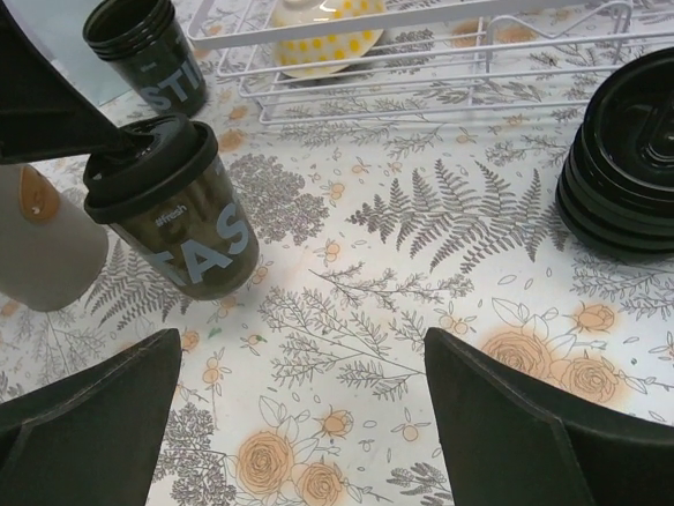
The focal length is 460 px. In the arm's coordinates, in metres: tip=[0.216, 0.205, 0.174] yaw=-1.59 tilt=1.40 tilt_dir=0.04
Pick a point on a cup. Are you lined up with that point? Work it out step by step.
Cup: pixel (136, 35)
Spot straight below the gripper: (388, 436)
Offset right in the image: about -0.175 m
Offset up in the image: about 0.333 m
Image right, in the arm's axes = (cos(yaw), sin(yaw)) = (cos(-1.59), sin(-1.59)) = (-0.019, -1.000)
Image up, in the arm's axes = (-sin(yaw), cos(yaw)) = (1.000, -0.019)
Move = offset right * image right + offset up * image up = -0.175 * (-0.019, -1.000) + 0.333 * (1.000, -0.019) = (0.336, 0.169) m
Target = tip + move = (0.216, 0.205) + (0.336, 0.169) = (0.552, 0.374) m
Length of the move = sqrt(0.336^2 + 0.169^2) = 0.376 m
Lined up (within 0.02 m)? 0.376 >= 0.02, so no
